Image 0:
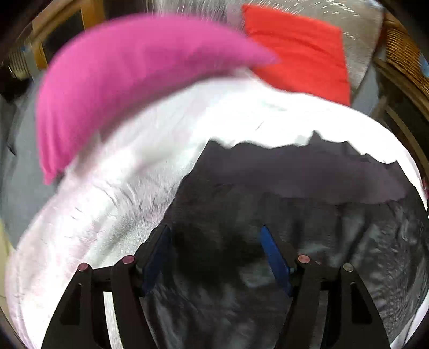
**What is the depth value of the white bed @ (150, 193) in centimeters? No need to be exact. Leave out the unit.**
21

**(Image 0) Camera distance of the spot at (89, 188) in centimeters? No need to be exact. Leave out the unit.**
21

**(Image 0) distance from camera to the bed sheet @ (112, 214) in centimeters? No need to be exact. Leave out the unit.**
19

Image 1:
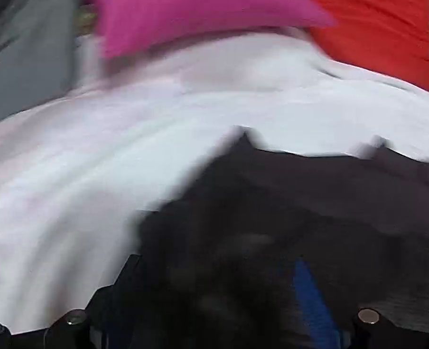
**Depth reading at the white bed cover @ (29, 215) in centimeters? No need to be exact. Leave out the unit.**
25

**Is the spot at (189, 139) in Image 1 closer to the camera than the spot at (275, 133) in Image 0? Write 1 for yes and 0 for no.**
0

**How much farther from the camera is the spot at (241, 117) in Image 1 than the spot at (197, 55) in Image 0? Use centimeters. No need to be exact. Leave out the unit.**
25

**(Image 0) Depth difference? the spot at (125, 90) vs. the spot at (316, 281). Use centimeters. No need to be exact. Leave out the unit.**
8

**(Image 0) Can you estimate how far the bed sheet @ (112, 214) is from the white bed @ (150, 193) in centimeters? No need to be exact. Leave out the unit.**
6

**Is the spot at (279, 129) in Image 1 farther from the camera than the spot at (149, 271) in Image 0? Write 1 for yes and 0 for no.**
1

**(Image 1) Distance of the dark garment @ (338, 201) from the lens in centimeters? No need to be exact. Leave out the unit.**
24

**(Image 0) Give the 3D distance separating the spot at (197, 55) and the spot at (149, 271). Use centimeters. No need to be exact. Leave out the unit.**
21

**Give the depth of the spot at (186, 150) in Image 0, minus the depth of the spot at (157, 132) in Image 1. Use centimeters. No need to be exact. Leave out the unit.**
-12

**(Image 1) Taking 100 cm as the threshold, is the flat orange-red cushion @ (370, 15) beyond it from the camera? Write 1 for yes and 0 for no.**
0

